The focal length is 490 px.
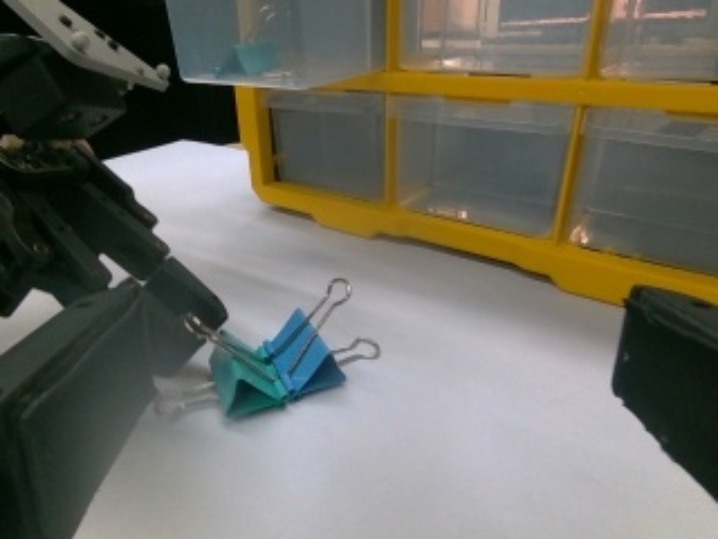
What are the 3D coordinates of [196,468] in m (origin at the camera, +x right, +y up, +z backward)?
(-0.062, -0.076, -0.183)

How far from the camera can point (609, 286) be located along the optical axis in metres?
0.284

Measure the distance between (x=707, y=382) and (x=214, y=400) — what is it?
0.626 ft

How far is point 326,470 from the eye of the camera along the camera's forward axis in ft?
0.600

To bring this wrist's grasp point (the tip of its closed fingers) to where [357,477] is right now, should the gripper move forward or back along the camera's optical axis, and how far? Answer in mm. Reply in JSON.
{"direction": "forward", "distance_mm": 67}

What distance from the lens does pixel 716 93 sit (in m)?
0.227

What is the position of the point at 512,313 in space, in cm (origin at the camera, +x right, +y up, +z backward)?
(8.6, -2.5, -27.8)

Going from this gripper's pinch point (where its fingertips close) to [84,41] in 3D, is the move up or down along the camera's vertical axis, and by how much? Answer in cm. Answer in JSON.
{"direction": "up", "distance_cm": 9.9}

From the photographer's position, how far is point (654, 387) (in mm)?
78

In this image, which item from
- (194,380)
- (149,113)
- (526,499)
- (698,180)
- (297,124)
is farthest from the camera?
(149,113)

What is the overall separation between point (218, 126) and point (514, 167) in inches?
32.22

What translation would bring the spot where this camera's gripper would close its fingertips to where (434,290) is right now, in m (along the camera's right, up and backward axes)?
(0.042, -0.007, -0.191)

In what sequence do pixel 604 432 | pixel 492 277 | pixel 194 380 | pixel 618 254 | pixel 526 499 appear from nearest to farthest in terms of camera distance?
pixel 526 499
pixel 604 432
pixel 194 380
pixel 618 254
pixel 492 277

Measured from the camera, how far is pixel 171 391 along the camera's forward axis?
22.2 cm

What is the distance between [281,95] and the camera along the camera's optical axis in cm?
37.9

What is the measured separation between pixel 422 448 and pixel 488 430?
2.9 cm

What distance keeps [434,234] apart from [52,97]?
238 mm

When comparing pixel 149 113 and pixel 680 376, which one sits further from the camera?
pixel 149 113

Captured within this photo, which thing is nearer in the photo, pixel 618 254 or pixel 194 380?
pixel 194 380

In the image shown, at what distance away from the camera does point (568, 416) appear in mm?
208

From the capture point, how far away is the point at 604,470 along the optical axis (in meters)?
0.183

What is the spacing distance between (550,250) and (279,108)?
0.235 metres

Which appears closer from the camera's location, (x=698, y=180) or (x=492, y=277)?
(x=698, y=180)

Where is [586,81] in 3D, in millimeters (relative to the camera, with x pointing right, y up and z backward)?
(119, 98, -259)

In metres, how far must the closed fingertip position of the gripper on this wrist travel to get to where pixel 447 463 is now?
0.103

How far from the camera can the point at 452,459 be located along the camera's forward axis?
18.8 cm

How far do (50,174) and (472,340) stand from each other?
213 millimetres
